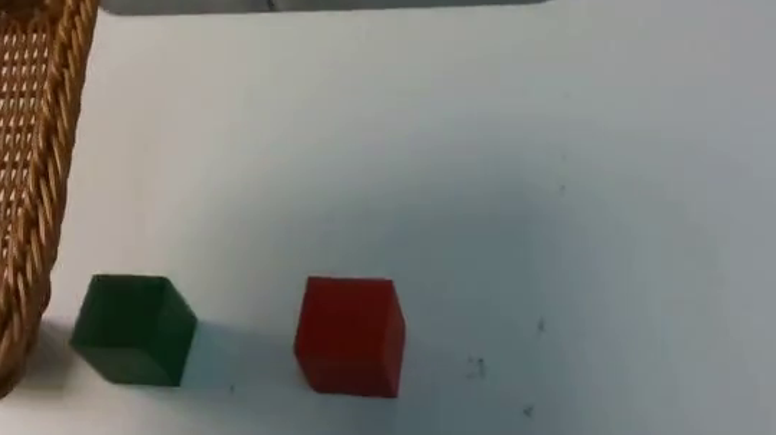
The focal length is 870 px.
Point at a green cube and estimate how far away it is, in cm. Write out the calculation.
Position in the image: (135, 326)
Endpoints: (79, 313), (190, 344)
Apparent span = √((190 - 79)² + (344 - 313)²) = 115 px
True span ≈ 6.8 cm
Distance = focal length · true span / apparent span = 870 · 6.8 / 115 = 51.4 cm
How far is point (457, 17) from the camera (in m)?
0.64
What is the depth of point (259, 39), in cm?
67.0
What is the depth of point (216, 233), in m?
0.58
